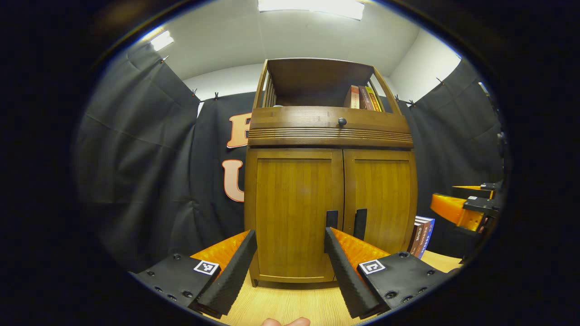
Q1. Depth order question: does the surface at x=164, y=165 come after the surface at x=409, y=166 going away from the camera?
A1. yes

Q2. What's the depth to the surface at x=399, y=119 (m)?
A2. around 0.407 m

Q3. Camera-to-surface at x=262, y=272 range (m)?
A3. around 0.334 m

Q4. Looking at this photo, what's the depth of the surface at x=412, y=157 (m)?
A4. around 0.380 m

